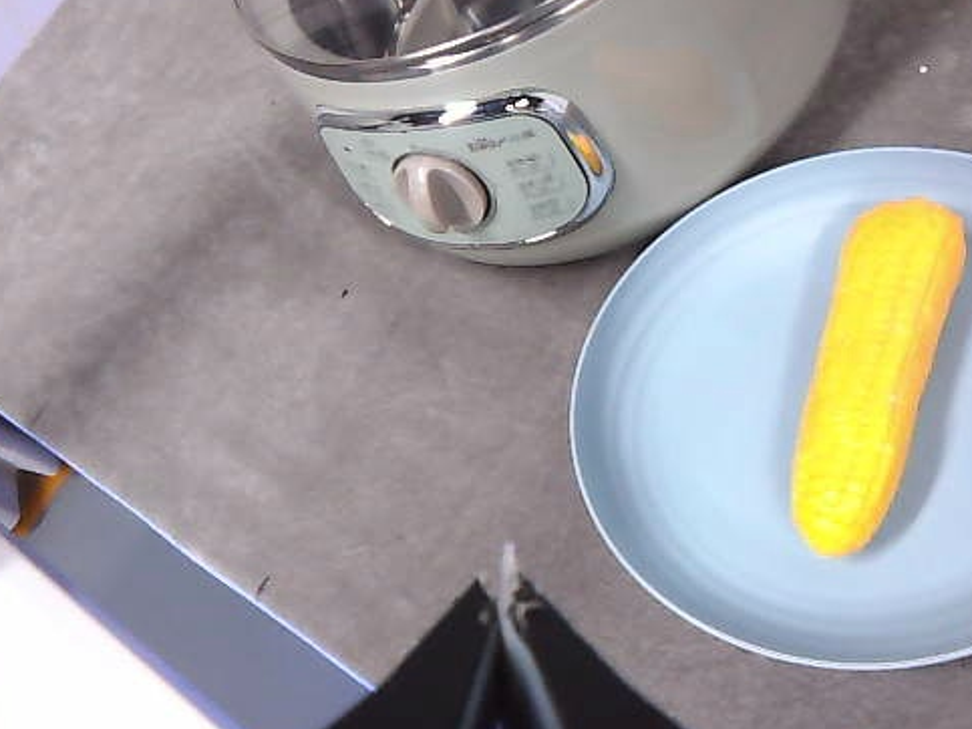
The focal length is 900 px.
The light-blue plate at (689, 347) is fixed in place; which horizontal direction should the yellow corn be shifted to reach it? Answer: Left.
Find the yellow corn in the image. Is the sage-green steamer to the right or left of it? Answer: Left.
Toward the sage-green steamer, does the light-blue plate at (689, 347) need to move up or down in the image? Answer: Up.
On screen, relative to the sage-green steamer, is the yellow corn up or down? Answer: Down.
